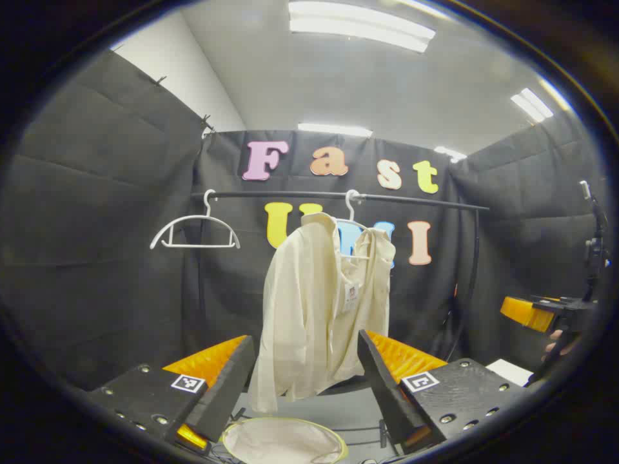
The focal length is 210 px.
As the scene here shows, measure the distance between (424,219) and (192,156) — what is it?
66.99 inches

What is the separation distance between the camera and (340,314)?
628 mm

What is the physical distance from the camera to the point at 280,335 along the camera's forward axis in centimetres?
41.6

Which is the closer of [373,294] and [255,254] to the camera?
[373,294]

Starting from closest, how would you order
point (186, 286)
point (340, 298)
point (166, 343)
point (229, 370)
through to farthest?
point (229, 370), point (340, 298), point (166, 343), point (186, 286)

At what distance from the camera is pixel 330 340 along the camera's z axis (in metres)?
0.49

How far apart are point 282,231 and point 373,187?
687 millimetres

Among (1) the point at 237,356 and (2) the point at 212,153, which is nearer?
(1) the point at 237,356

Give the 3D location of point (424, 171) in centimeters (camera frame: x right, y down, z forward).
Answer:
(85.8, -51.6, 130.6)

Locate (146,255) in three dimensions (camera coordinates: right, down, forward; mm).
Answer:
(-849, 135, 827)

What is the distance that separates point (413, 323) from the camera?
1194 mm

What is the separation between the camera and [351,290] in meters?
0.60

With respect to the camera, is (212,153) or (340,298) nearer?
(340,298)

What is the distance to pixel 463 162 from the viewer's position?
3.500 feet

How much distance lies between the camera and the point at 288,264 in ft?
1.46

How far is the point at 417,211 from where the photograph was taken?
1.25m

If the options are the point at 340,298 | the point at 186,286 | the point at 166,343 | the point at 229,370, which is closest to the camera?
the point at 229,370

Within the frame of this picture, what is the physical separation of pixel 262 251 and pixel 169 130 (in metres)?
1.05

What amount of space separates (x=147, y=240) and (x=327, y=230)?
0.96 metres

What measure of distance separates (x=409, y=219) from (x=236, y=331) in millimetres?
1420

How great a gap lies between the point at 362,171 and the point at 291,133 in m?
0.61

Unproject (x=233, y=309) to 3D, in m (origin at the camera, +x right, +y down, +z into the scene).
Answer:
(-0.490, 0.563, 1.179)

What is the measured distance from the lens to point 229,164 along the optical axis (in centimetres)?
132.2
